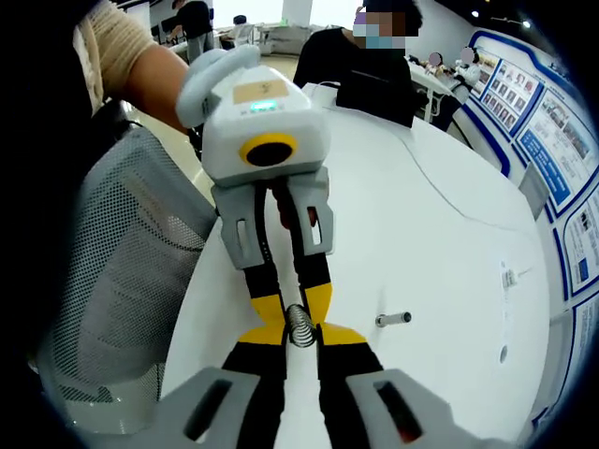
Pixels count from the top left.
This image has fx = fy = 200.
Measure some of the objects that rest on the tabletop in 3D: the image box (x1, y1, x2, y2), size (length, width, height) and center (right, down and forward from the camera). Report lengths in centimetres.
1. metal cylinder: [375, 312, 412, 327]; [1.5, 1.2, 5.8]; [9.9, 10.3, 18.1] cm

